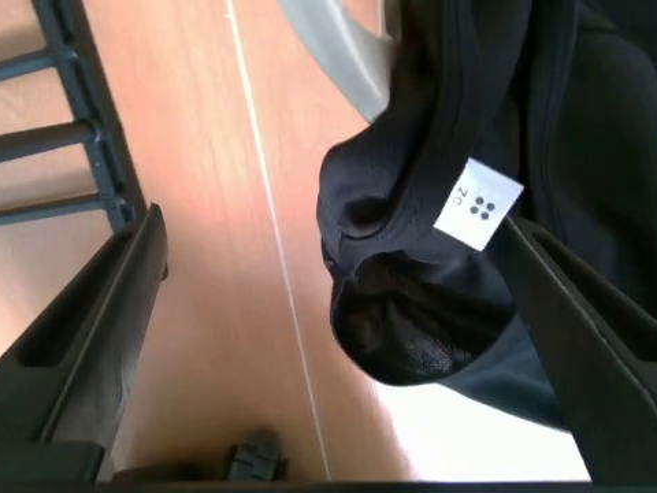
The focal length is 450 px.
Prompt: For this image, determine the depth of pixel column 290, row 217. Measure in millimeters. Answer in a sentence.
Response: In camera coordinates, pixel column 290, row 217 has a depth of 504 mm.

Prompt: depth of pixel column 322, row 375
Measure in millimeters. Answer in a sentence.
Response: Pixel column 322, row 375 has a depth from the camera of 570 mm.

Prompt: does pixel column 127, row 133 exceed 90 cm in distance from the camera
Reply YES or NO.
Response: NO

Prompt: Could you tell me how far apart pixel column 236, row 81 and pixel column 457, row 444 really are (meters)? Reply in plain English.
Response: Straight-line distance, pixel column 236, row 81 to pixel column 457, row 444: 0.511 m.

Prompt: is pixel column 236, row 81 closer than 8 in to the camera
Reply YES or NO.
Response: NO

